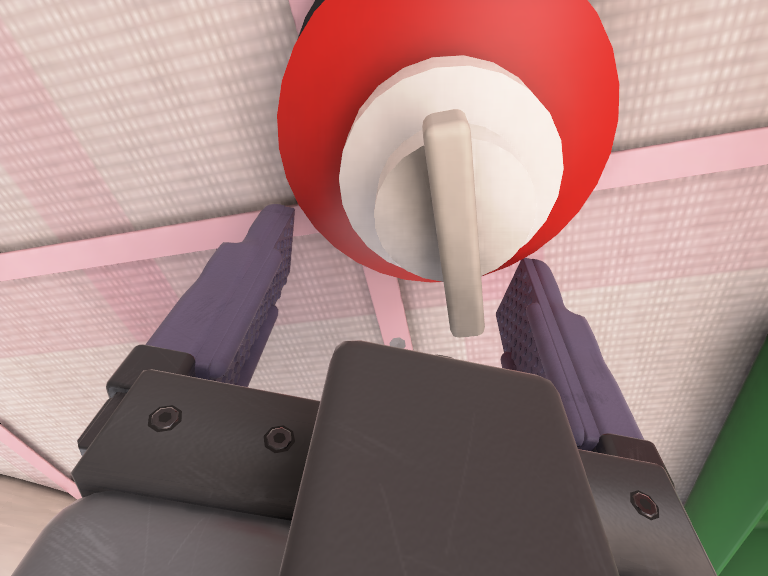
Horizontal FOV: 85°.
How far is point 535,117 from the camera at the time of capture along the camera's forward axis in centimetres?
9.5

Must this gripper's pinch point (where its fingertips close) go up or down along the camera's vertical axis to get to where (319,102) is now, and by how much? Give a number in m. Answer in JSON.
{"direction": "up", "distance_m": 0.041}

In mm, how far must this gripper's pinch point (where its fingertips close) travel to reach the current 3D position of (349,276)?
66

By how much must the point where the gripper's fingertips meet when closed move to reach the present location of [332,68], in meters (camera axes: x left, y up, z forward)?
(0.020, 0.048, -0.048)

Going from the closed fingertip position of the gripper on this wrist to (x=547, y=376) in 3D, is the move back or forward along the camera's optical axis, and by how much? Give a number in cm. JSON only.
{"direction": "back", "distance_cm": 4.8}

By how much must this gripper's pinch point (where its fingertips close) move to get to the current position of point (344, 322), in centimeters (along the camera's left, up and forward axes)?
(2.9, -2.8, 8.1)

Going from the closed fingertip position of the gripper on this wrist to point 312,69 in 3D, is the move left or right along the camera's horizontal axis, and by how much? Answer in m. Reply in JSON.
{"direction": "left", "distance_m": 0.026}

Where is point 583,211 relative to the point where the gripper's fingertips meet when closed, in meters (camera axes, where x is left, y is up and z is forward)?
(-0.083, 0.026, 0.033)

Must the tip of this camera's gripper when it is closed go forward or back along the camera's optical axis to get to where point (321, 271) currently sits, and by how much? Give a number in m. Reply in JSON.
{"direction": "forward", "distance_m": 0.060}

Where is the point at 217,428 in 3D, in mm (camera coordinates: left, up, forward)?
(26, -22, 66)

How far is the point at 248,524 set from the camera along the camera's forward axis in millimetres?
56

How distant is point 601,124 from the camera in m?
0.118

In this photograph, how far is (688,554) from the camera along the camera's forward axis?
0.212ft

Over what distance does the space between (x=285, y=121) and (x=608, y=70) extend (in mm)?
89

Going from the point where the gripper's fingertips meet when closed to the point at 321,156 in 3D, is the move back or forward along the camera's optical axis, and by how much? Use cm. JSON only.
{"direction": "back", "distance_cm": 3.5}

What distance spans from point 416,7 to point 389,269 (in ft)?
0.262

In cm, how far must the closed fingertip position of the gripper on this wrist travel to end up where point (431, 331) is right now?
9.1

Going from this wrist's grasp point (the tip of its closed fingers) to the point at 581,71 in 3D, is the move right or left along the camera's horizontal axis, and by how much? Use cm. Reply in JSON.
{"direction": "right", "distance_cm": 4.4}

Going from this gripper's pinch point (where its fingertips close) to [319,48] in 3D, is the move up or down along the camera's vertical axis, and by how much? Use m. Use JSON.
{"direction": "up", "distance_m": 0.053}

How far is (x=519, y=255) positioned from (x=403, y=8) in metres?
0.084
